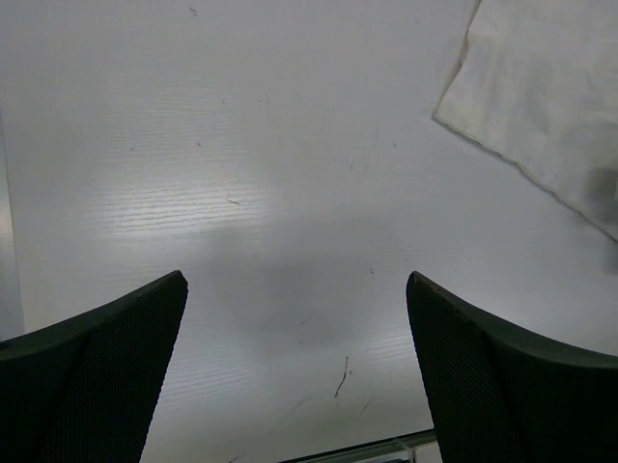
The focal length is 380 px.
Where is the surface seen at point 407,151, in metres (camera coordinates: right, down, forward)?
(0.097, -0.082, 0.375)

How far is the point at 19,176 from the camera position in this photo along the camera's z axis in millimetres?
304

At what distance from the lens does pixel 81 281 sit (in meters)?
0.314

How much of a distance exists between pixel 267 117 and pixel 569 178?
0.334 meters

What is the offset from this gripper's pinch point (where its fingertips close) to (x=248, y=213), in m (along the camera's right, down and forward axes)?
(-0.048, -0.036, 0.194)

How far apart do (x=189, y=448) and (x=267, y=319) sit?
0.132 meters

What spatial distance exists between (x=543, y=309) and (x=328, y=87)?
0.330 m

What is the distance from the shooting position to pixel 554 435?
0.201ft

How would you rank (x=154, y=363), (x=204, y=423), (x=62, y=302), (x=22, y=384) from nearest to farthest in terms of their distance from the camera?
(x=22, y=384) → (x=154, y=363) → (x=62, y=302) → (x=204, y=423)

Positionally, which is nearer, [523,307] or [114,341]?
[114,341]

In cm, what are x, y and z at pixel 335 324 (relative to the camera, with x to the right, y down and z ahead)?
(2.5, 8.5, 36.2)

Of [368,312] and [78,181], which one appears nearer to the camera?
[78,181]

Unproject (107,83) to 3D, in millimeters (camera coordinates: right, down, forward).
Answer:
(-170, -128, 318)

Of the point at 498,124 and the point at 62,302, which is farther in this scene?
the point at 498,124

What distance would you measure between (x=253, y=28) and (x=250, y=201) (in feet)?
0.517

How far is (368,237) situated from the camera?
368 millimetres

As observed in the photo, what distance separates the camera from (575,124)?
0.416 metres

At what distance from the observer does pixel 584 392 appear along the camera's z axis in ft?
0.169

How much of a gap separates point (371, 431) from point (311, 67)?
0.357 meters

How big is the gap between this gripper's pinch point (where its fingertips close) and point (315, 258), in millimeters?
208

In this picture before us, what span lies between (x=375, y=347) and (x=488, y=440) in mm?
299

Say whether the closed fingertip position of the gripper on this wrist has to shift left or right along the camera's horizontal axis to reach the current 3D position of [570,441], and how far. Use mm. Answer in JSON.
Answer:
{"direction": "right", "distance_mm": 47}

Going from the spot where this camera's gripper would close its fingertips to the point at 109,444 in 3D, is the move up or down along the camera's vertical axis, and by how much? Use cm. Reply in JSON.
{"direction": "down", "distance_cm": 3.5}

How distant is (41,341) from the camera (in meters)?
0.079

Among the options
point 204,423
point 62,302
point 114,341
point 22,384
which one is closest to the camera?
point 22,384

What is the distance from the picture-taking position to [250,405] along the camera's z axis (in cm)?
34.5

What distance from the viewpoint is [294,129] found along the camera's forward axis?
0.352m
